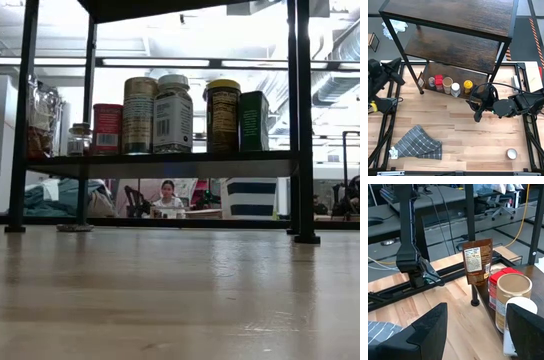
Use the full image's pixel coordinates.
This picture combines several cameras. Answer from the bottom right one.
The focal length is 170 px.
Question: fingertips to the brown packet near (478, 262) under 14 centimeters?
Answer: nope

